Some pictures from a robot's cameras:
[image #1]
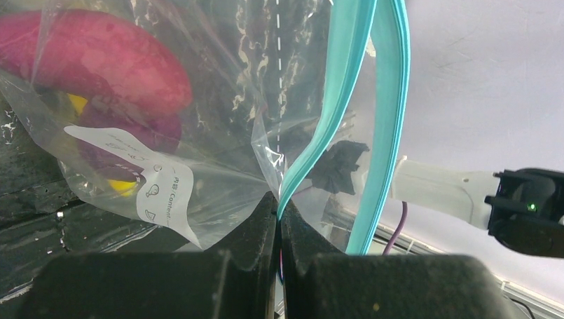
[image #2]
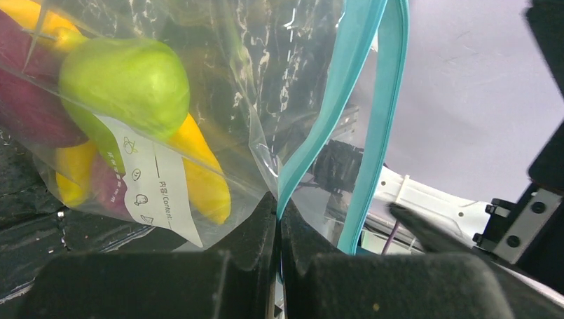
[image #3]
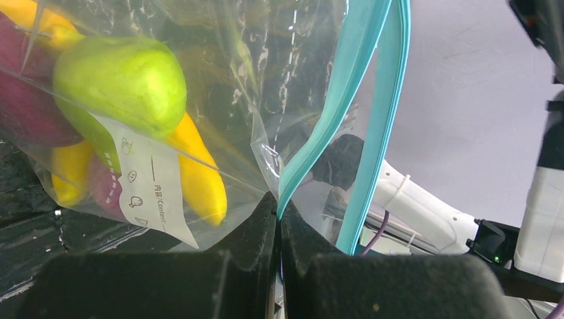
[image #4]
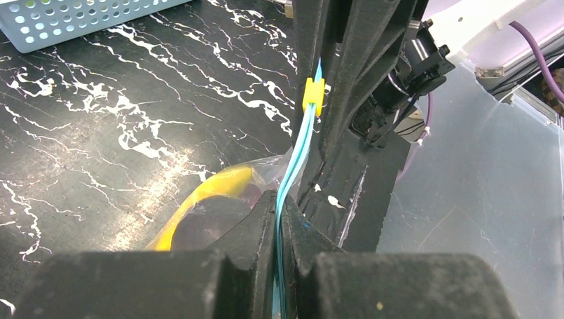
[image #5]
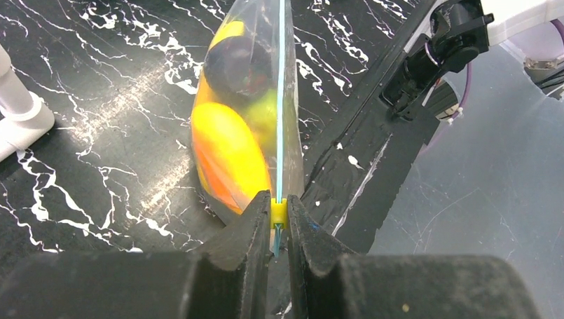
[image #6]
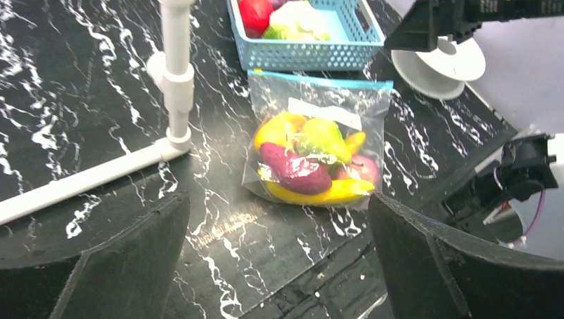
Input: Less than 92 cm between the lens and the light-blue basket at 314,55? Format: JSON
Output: {"result": true}
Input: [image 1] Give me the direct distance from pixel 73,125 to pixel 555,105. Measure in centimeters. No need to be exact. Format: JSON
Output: {"result_cm": 76}
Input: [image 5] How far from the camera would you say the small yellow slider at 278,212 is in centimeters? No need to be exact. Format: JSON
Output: {"result_cm": 13}
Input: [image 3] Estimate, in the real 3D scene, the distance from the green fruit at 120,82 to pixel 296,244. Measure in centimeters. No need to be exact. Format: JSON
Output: {"result_cm": 17}
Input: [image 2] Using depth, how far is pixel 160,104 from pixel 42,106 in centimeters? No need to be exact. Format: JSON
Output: {"result_cm": 9}
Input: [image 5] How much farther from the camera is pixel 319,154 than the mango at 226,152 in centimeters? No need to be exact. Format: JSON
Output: {"result_cm": 18}
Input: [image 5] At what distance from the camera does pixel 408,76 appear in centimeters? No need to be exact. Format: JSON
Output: {"result_cm": 52}
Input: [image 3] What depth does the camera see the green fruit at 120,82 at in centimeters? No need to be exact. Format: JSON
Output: {"result_cm": 19}
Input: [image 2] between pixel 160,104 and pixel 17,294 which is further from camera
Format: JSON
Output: {"result": "pixel 17,294"}
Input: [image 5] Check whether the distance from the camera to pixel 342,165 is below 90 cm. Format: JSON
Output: {"result": true}
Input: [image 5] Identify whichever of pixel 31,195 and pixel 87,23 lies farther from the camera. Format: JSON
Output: {"result": "pixel 87,23"}
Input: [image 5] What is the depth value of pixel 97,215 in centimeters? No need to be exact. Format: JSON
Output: {"result_cm": 33}
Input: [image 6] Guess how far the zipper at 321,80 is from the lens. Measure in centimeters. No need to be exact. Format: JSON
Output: {"result_cm": 57}
